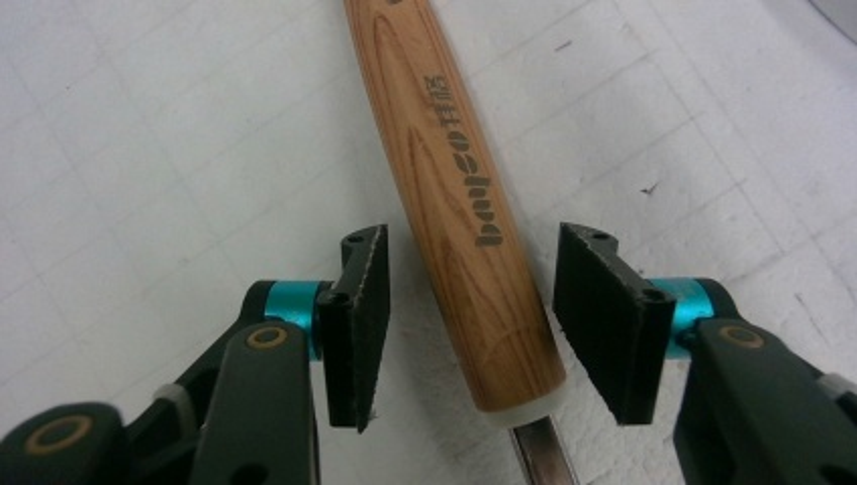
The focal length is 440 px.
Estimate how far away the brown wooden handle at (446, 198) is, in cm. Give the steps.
Physical size ≈ 2.0 cm
Edge pixels: (406, 212), (498, 181)
Apparent size = √((498 - 406)² + (212 - 181)²) = 97 px
Depth = focal length × physical size / apparent size = 440 × 2.0 / 97 = 9.1 cm
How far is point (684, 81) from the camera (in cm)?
10.4
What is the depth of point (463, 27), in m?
0.108
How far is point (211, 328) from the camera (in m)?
0.111
